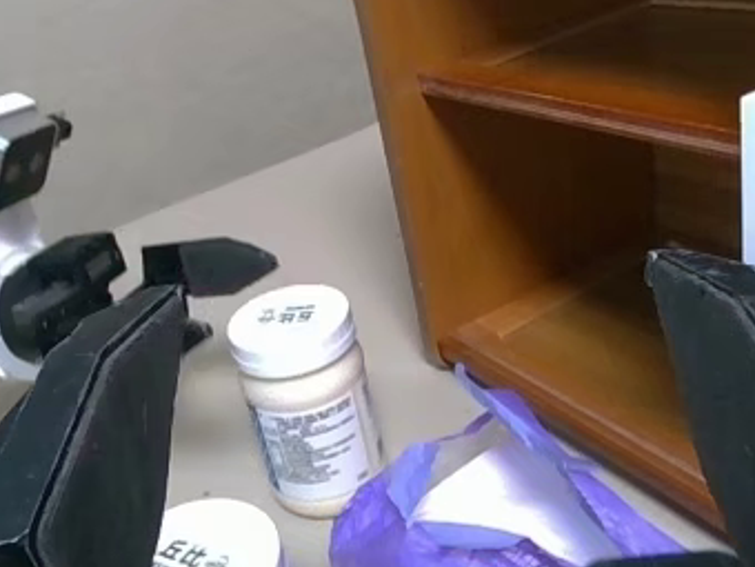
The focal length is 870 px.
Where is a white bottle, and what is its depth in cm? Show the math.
Pixel: (298, 352)
Edges: (253, 416), (365, 387)
Size in pixels = sqrt((365 - 253)^2 + (416 - 387)^2) = 116 px
True size ≈ 5.3 cm
Depth = focal length * true size / size in pixels = 870 * 5.3 / 116 = 39.8 cm
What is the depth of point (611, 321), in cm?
47.4
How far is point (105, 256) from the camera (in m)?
0.402
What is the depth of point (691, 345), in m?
0.099
